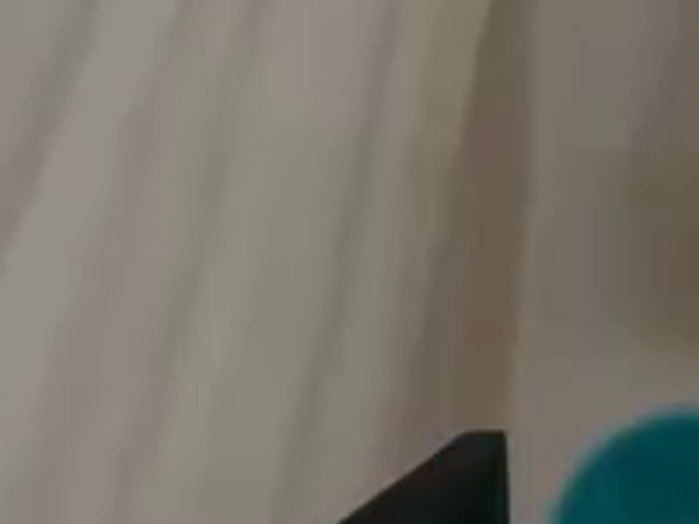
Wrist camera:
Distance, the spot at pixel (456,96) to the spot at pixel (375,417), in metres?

Roughly 0.094 metres.

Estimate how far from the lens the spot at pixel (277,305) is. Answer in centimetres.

Roughly 30.4 centimetres.

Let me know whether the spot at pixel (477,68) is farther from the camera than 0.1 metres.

Yes.

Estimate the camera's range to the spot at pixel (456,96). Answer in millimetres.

Roughly 319 millimetres.

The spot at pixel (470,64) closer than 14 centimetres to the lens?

No.

